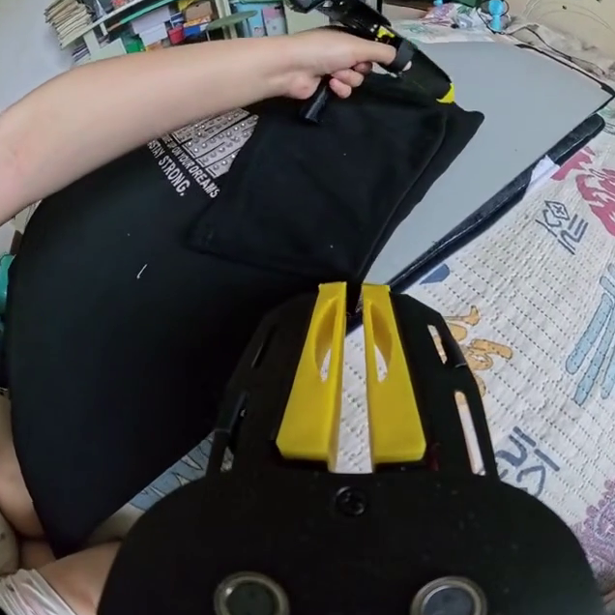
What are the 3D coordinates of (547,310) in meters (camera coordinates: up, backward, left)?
(-0.007, -0.232, -0.270)

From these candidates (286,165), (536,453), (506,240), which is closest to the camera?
(536,453)

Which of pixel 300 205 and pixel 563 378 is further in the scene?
pixel 300 205

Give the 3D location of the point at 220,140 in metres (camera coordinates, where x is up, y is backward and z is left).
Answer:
(0.307, -0.452, 0.174)

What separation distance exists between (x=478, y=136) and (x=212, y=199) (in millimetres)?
447

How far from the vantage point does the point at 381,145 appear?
0.343 m

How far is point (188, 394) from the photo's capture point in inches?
10.53

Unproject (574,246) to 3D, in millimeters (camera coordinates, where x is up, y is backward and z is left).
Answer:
(83, -252, -365)

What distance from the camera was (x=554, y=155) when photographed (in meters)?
0.310

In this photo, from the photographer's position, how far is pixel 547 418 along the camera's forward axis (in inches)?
7.53

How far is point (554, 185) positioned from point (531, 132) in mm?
144

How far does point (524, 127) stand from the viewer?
0.348 m

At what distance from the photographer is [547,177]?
0.980 ft

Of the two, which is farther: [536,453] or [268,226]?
[268,226]

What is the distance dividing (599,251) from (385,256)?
1.101 ft

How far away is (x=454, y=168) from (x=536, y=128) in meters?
0.293

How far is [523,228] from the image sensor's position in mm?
278

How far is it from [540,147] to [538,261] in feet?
0.888

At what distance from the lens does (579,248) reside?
249mm

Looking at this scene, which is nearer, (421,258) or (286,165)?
(421,258)

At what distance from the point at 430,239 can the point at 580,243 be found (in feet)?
0.810

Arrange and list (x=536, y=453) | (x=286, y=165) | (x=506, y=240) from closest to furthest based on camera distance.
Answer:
(x=536, y=453), (x=506, y=240), (x=286, y=165)

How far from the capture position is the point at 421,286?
0.275m
